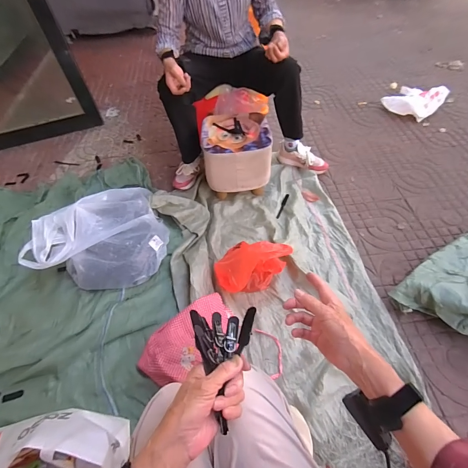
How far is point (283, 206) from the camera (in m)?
1.190
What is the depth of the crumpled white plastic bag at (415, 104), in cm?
151.8
